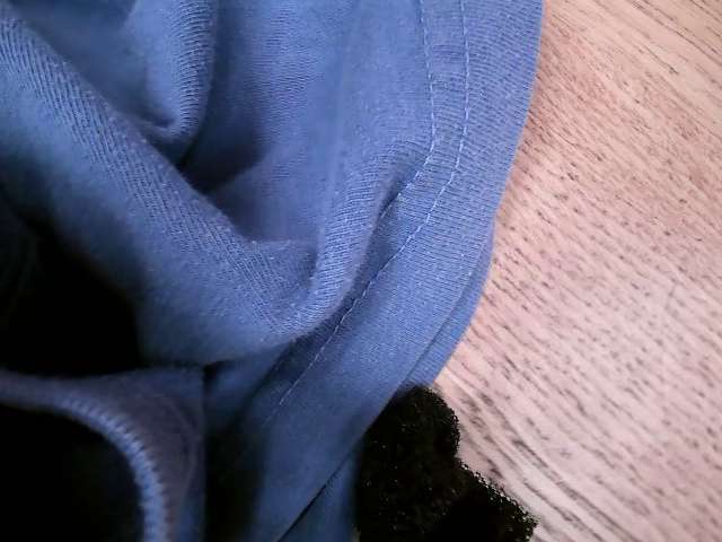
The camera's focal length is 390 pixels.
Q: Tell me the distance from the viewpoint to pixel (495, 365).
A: 7.6 cm
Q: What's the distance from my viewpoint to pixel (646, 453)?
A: 7.2 cm
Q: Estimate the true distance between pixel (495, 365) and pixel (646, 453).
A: 3.1 cm
